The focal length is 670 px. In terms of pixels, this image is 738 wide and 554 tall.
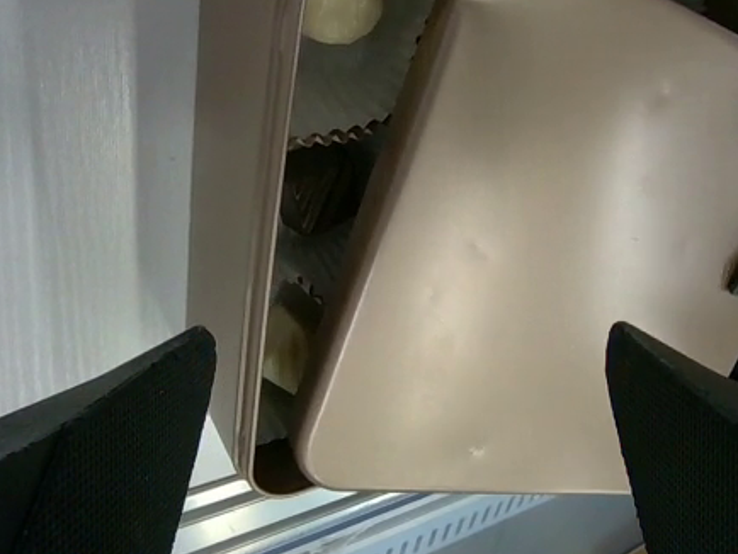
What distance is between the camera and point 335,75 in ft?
0.645

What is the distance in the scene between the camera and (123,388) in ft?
0.358

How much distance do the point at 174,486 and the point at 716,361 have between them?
0.751 feet

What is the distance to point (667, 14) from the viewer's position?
0.633 ft

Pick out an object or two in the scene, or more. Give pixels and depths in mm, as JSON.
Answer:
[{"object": "flat brown square lid", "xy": [589, 231], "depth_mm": 217}, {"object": "tan square metal tin", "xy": [223, 182], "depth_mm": 187}]

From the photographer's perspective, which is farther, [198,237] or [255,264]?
[198,237]

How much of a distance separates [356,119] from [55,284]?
106 mm

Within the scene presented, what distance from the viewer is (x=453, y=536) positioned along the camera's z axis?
44.3 cm

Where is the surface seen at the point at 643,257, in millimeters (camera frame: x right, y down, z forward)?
(98, -7, 231)

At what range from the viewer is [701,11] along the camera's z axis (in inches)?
9.31

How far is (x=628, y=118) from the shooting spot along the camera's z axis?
20.2 cm

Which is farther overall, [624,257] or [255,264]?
[624,257]

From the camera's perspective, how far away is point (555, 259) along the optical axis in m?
0.216

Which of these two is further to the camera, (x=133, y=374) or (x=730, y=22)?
(x=730, y=22)

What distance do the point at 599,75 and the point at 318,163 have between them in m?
0.092

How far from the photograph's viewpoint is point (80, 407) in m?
0.101

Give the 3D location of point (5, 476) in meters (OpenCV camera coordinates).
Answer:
(-0.041, 0.023, 0.079)

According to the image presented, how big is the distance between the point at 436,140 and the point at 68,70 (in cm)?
10.0
